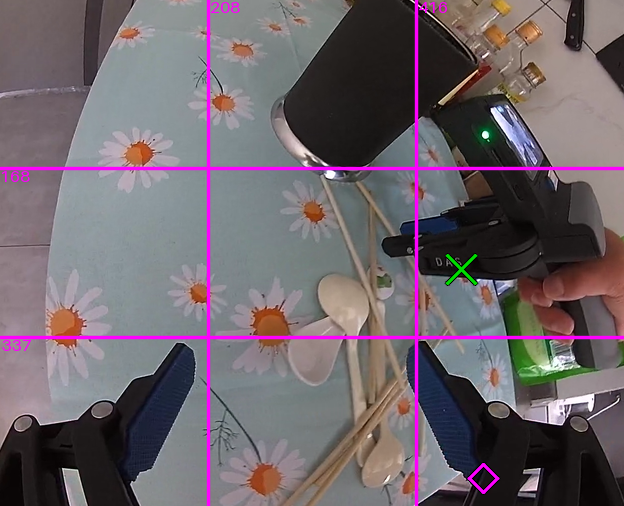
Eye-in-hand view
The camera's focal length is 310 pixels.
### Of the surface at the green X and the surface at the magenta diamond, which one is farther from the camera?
the surface at the green X

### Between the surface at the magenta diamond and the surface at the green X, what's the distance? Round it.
14 cm

